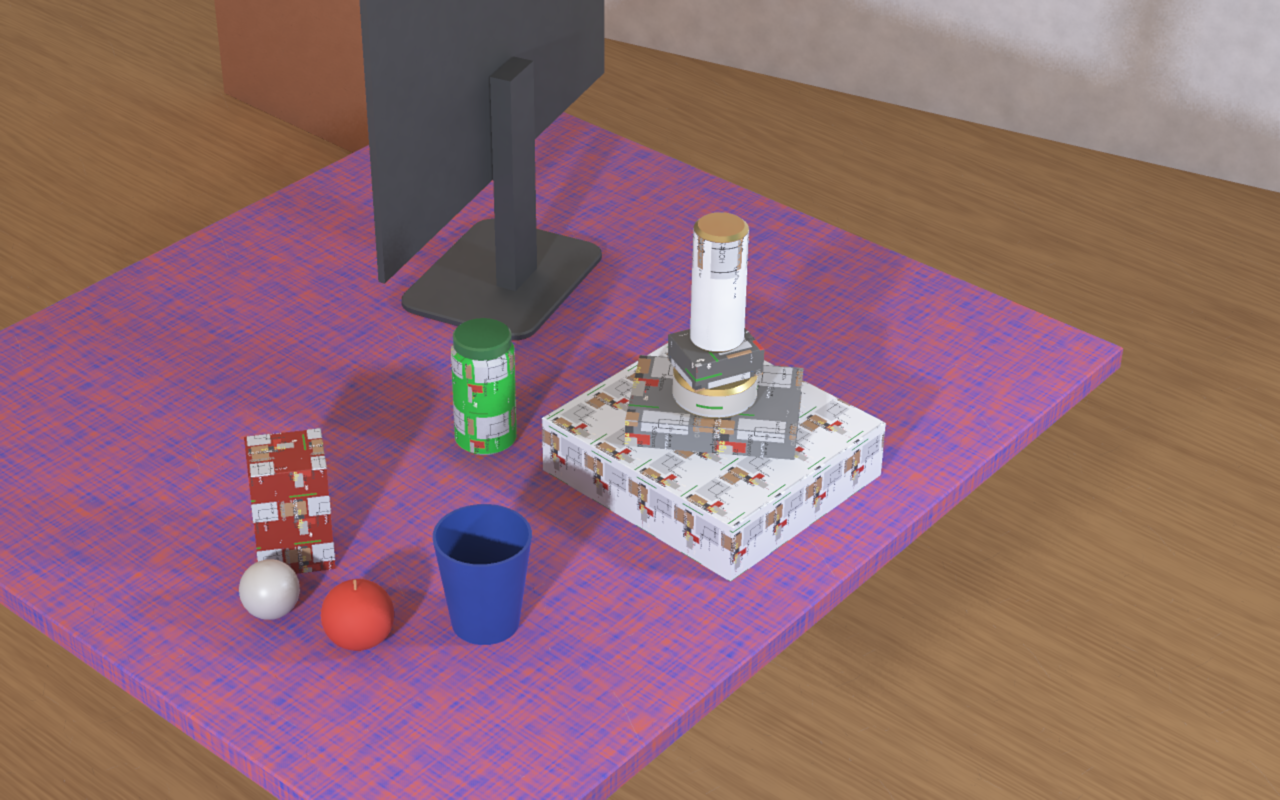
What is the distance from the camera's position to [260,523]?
2.097m

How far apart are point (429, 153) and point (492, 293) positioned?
27.0 centimetres

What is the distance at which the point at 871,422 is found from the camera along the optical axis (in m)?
2.242

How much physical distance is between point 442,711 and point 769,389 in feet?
1.612

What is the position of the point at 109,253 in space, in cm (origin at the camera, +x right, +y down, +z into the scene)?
(-98.0, -27.1, 406.2)

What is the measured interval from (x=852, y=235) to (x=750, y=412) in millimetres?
539

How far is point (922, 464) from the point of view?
229.9 centimetres

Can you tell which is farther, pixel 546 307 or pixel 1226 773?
pixel 1226 773

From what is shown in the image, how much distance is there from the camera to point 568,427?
2229 mm

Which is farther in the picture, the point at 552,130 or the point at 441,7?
the point at 552,130

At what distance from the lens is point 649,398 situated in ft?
7.276

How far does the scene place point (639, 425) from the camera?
7.178 feet

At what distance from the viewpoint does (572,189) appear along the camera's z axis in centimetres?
275.5

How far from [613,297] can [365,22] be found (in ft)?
1.801

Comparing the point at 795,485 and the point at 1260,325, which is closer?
the point at 795,485

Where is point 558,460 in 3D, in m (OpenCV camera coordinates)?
(-0.084, 0.062, 2.255)

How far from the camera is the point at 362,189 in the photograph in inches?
108.22

